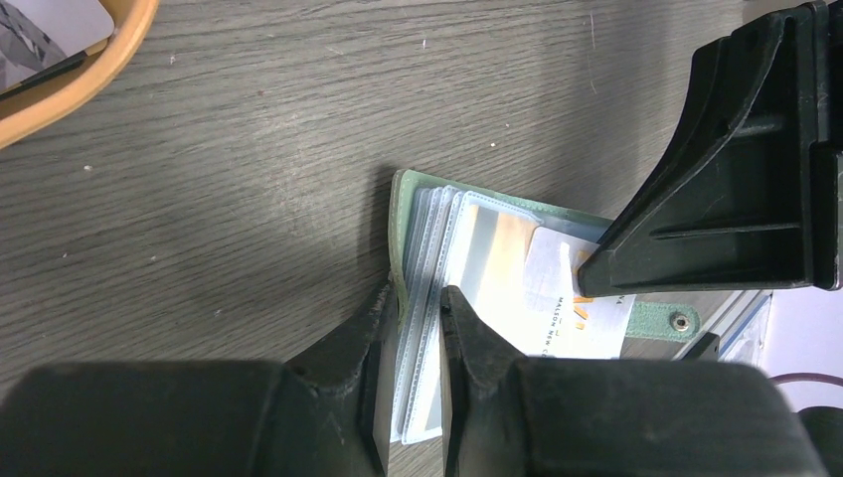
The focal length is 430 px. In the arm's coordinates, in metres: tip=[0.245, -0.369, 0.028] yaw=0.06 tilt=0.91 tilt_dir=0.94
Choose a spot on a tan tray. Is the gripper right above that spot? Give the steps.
Tan tray: pixel (48, 101)
Going straight down, the gripper lands at: (412, 291)
Error right in the picture ≈ -0.089 m
Error up in the picture ≈ 0.055 m
Picture right, in the arm's axes = (cos(yaw), sin(yaw)) = (cos(0.06), sin(0.06)) = (0.998, 0.060)
Picture up, in the arm's axes = (-sin(yaw), cos(yaw)) = (-0.060, 0.998)
Move = error right × picture right + error up × picture up = -0.089 × (0.998, 0.060) + 0.055 × (-0.060, 0.998) = (-0.092, 0.050) m
New position = tip + move = (0.245, -0.369) + (-0.092, 0.050) = (0.153, -0.319) m
Distance to move = √((-0.092)² + 0.050²) = 0.105 m
Lined up (within 0.02 m)? 0.105 ≥ 0.02, so no
